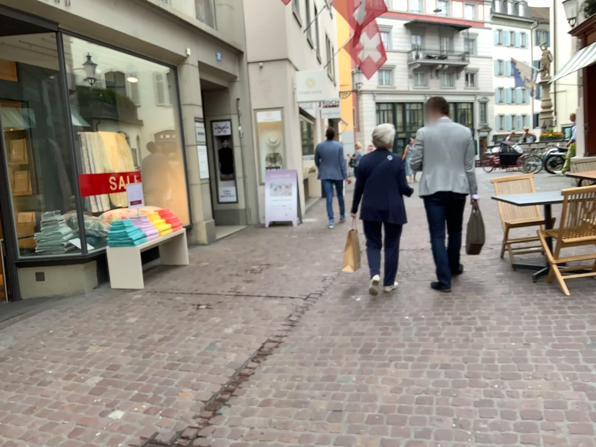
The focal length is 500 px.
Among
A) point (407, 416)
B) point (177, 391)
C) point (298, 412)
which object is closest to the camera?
point (407, 416)

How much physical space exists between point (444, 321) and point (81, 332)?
9.95 ft

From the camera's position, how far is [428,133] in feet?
15.2

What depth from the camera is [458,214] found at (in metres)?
4.78

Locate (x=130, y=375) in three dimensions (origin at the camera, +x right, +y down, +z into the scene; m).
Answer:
(-1.14, 1.06, 3.49)

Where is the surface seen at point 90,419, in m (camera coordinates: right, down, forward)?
(-1.20, 1.16, 2.96)

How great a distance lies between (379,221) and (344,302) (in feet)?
2.72

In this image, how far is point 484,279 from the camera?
16.0 ft

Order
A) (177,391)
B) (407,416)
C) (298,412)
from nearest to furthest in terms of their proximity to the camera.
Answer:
(407,416), (298,412), (177,391)

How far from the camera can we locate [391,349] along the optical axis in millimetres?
3480

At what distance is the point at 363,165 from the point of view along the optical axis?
4.68 meters

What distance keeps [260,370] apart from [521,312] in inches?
81.6

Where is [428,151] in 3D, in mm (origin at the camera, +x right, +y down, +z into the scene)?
(1249, -668, 4613)

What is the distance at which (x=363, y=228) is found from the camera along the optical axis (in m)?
4.82

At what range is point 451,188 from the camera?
4641mm

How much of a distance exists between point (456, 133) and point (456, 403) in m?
2.70

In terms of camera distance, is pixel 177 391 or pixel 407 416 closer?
pixel 407 416

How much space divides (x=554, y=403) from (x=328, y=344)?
157cm

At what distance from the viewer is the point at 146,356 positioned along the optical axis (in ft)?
12.4

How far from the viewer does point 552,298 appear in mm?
4141

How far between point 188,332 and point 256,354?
0.79 meters
